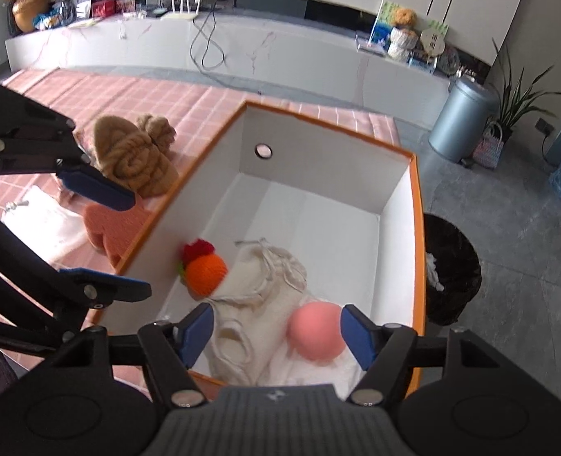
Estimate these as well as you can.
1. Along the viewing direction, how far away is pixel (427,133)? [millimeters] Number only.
1475
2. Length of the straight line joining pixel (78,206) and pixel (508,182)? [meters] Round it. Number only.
1.88
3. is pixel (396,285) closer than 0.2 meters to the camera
no
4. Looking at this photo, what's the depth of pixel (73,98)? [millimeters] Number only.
517
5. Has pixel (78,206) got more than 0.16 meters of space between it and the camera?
yes
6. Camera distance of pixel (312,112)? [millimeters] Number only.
563
